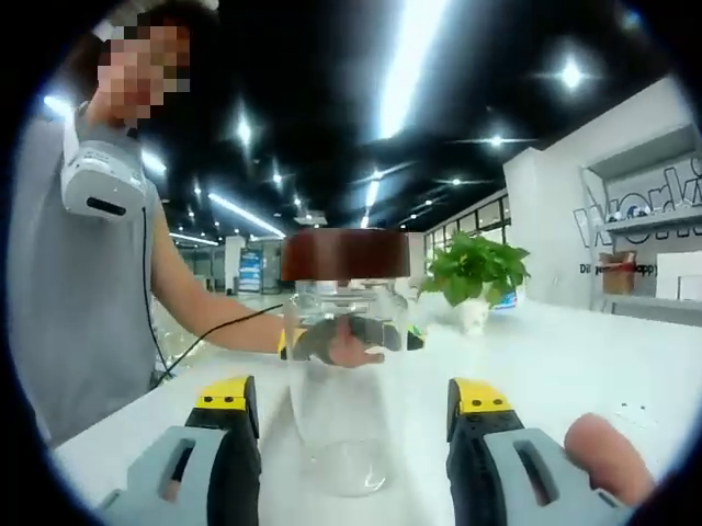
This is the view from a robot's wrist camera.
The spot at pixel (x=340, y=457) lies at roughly 15.1 cm from the camera.
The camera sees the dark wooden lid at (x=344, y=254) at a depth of 10.6 cm.
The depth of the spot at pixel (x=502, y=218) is 382.4 cm.
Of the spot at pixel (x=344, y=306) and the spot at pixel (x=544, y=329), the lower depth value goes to the spot at pixel (x=344, y=306).
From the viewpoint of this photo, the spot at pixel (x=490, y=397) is 7.7 cm away.
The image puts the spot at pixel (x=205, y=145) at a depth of 240.7 cm.
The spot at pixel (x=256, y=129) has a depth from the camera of 237.7 cm.
